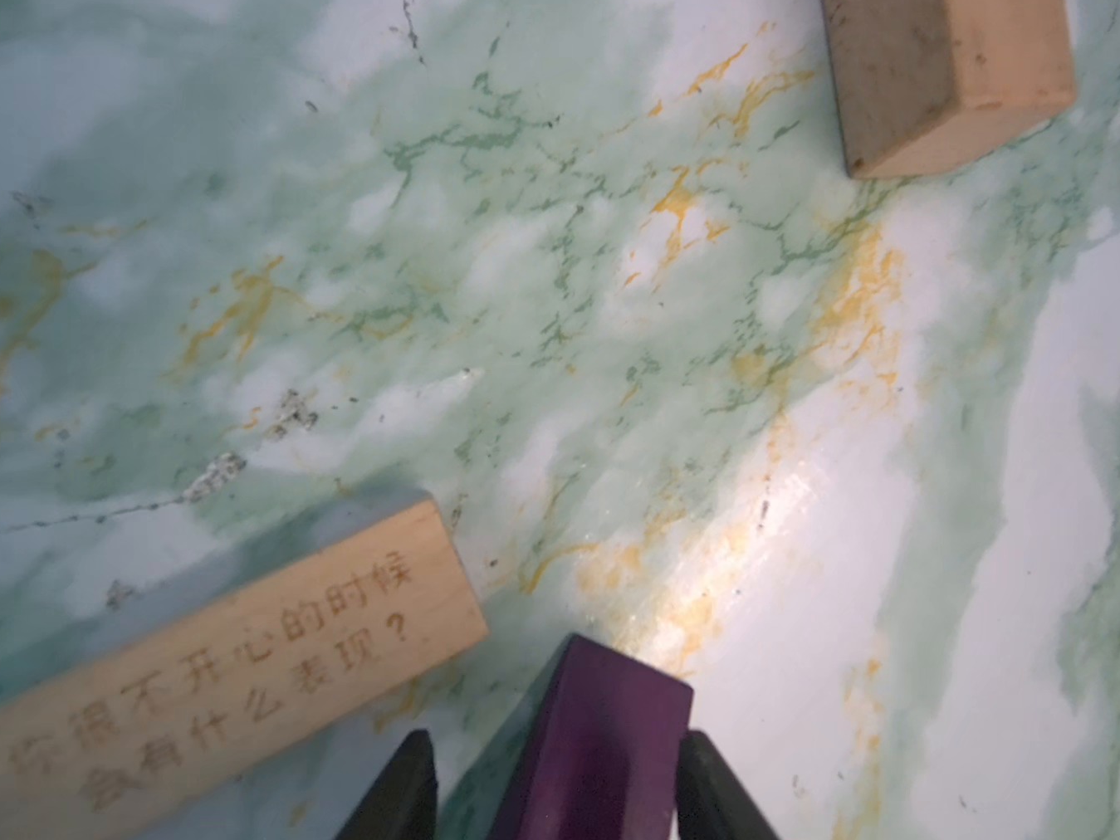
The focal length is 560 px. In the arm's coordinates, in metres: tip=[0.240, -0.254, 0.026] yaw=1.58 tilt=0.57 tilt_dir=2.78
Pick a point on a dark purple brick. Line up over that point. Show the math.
Dark purple brick: pixel (574, 805)
Where the gripper would land: (542, 751)
Offset right in the picture ≈ 0.005 m
Offset up in the picture ≈ -0.008 m
Picture right, in the arm's axes = (cos(yaw), sin(yaw)) = (cos(1.58), sin(1.58)) = (-0.009, 1.000)
Picture up, in the arm's axes = (-sin(yaw), cos(yaw)) = (-1.000, -0.009)
Move = offset right × picture right + offset up × picture up = 0.005 × (-0.009, 1.000) + (-0.008) × (-1.000, -0.009) = (0.008, 0.005) m
New position = tip + move = (0.240, -0.254) + (0.008, 0.005) = (0.248, -0.249) m
Length of the move = √(0.008² + 0.005²) = 0.009 m
Lined up to begin with (within 0.02 m)? 0.009 < 0.02, so yes
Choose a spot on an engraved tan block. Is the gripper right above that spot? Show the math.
Engraved tan block: pixel (213, 685)
Where the gripper would land: (542, 751)
Offset right in the picture ≈ -0.053 m
Offset up in the picture ≈ 0.015 m
Picture right, in the arm's axes = (cos(yaw), sin(yaw)) = (cos(1.58), sin(1.58)) = (-0.009, 1.000)
Picture up, in the arm's axes = (-sin(yaw), cos(yaw)) = (-1.000, -0.009)
Move = offset right × picture right + offset up × picture up = -0.053 × (-0.009, 1.000) + 0.015 × (-1.000, -0.009) = (-0.015, -0.053) m
New position = tip + move = (0.240, -0.254) + (-0.015, -0.053) = (0.225, -0.307) m
Length of the move = √((-0.015)² + (-0.053)²) = 0.055 m
Lined up (within 0.02 m)? 0.055 ≥ 0.02, so no
